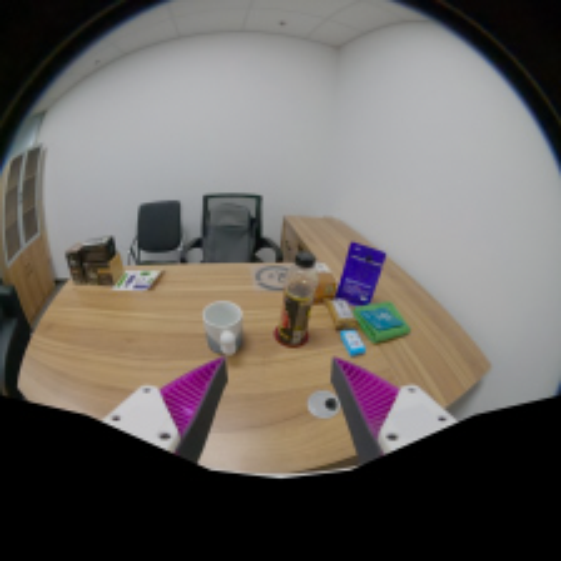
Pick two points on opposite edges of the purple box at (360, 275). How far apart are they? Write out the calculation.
Real size ≈ 11.5 cm
Opposite edges: (343, 270), (377, 281)
Size in pixels = √((377 - 343)² + (281 - 270)²) = 36 px
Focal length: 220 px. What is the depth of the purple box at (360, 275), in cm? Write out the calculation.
Depth = focal length · real size / size in pixels = 220 · 11.5 / 36 = 70.3 cm
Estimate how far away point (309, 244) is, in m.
1.13
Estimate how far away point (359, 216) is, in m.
1.42
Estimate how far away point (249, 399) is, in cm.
38.5
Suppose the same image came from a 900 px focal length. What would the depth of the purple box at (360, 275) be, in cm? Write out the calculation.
Depth = focal length · real size / size in pixels = 900 · 11.5 / 36 = 287.5 cm
